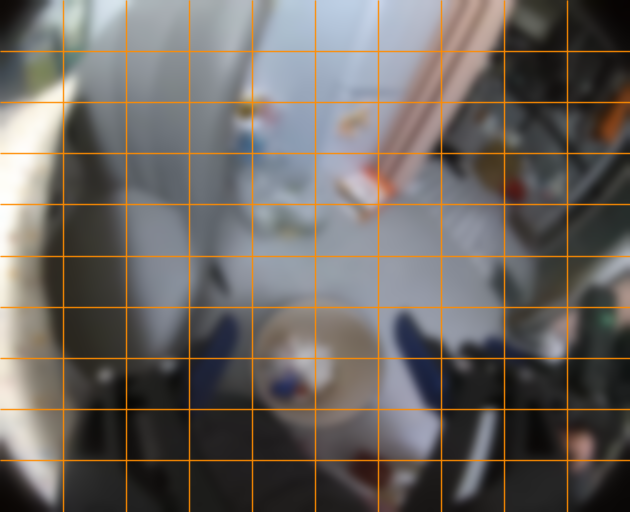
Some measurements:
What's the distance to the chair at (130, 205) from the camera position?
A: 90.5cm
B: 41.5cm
B

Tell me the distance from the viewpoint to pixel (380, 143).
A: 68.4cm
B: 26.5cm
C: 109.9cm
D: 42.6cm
C

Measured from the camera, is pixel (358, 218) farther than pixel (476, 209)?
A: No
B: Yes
A

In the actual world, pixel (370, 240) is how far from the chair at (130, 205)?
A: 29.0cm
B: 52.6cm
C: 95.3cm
C

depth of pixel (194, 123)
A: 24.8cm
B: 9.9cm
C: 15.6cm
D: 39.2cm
A

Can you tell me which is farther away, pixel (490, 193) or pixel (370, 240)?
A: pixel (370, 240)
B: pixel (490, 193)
B

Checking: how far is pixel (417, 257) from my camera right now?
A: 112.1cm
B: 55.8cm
A

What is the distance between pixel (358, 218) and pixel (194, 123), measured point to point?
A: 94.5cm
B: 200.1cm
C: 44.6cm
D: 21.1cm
A

